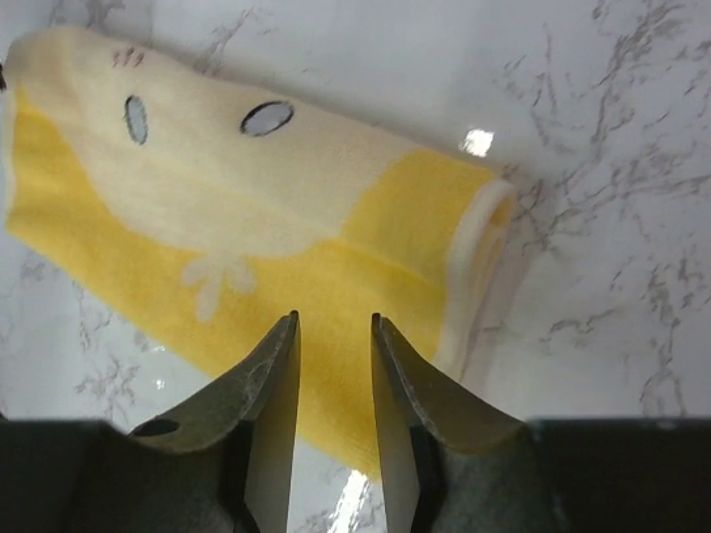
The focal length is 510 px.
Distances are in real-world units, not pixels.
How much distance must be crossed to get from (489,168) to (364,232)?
4.5cm

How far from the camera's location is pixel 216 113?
19.5 centimetres

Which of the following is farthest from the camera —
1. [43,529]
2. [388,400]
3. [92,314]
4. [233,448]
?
[92,314]

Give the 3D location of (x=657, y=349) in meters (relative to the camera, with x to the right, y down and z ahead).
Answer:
(0.086, 0.023, 0.147)

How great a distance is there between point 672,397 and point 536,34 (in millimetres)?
111

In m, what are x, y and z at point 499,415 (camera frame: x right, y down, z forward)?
(0.022, 0.023, 0.081)

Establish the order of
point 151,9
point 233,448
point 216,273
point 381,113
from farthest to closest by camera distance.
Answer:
point 151,9
point 216,273
point 381,113
point 233,448

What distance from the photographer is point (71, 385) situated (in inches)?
13.42

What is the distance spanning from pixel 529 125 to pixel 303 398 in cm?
12.2

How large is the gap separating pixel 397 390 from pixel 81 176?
0.746 feet

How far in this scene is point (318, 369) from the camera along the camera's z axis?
0.621 ft

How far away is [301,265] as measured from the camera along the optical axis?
19.2 centimetres

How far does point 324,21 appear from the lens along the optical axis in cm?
18.7

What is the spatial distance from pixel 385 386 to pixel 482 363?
81mm

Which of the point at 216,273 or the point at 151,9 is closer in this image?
the point at 216,273

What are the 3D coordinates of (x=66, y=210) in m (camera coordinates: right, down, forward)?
(-0.149, -0.029, 0.257)

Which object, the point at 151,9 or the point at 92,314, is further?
the point at 92,314

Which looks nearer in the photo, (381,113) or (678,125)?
(678,125)

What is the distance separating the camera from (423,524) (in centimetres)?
6.4

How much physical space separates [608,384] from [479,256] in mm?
55

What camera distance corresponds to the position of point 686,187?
13.7 centimetres

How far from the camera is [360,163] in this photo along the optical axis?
170 mm

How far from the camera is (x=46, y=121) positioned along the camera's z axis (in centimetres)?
25.2
